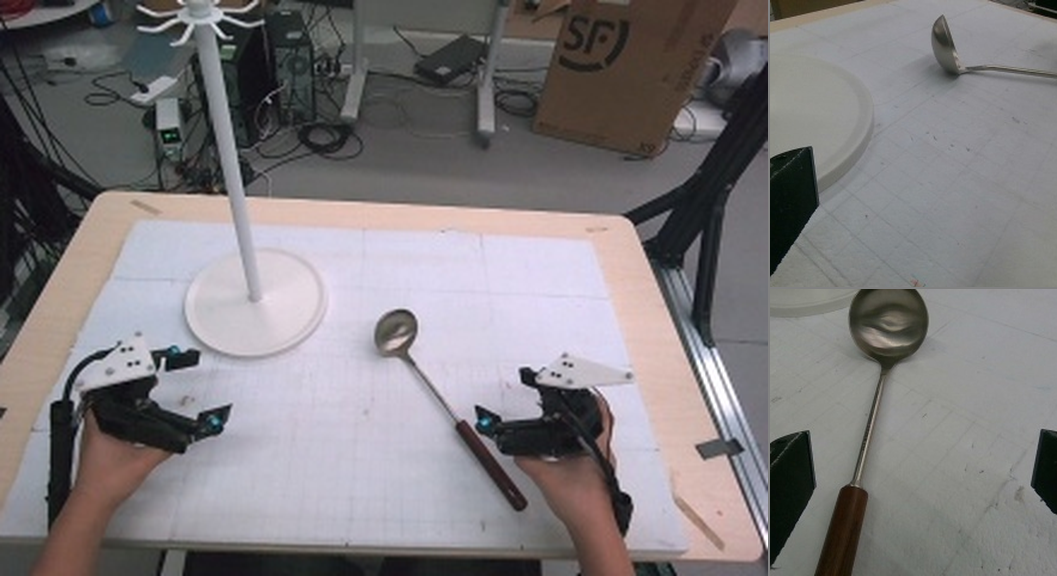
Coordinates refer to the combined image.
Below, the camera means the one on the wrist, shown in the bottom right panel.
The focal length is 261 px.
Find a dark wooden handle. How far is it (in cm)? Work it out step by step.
Pixel: (842, 532)
Endpoints: (828, 528), (859, 537)
Size in pixels = sqrt((859 - 828)**2 + (537 - 528)**2) = 32 px
Physical size ~ 1.6 cm
Distance from the camera = focal length * physical size / size in pixels = 261 * 1.6 / 32 = 13.1 cm
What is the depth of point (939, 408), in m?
0.20
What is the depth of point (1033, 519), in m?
0.14
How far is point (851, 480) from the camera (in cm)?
16.2
